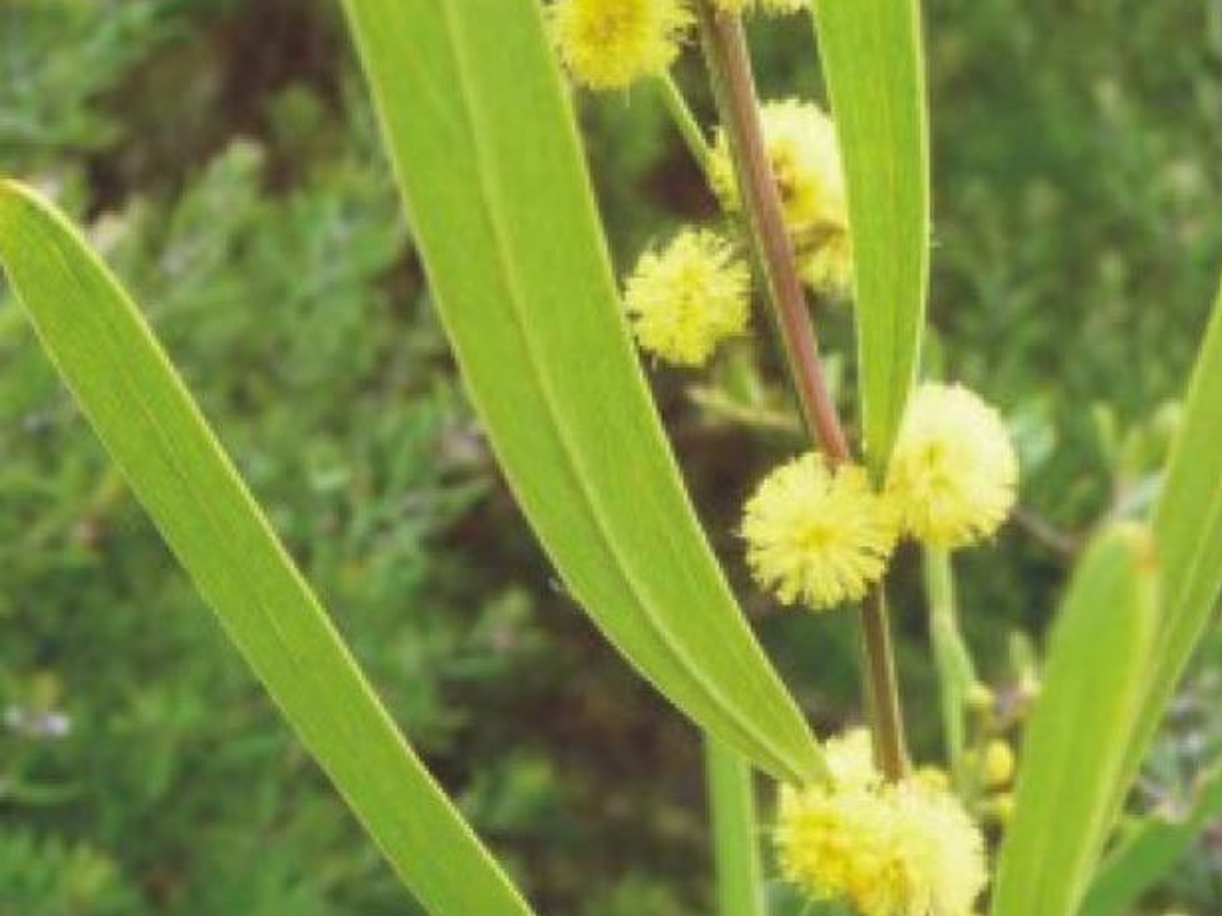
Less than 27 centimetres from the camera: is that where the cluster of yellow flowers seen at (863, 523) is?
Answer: Yes
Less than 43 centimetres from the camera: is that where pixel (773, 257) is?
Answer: Yes
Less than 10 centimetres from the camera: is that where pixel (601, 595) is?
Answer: No
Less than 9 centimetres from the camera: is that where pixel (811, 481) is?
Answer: No
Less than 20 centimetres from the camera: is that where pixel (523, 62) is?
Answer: Yes
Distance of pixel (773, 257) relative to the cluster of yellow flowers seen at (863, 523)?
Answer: 0.6 inches
